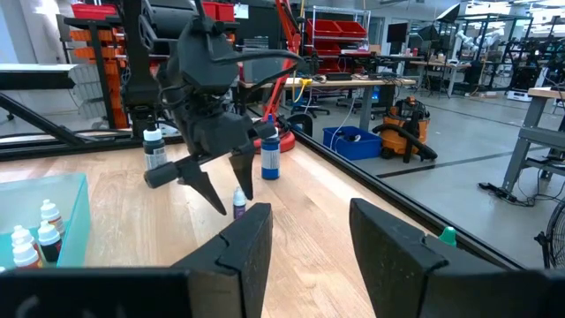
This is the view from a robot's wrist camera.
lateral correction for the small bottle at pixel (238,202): Left: 73 millimetres
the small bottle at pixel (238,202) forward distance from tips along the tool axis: 250 millimetres
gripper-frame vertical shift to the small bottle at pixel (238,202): Down: 137 millimetres
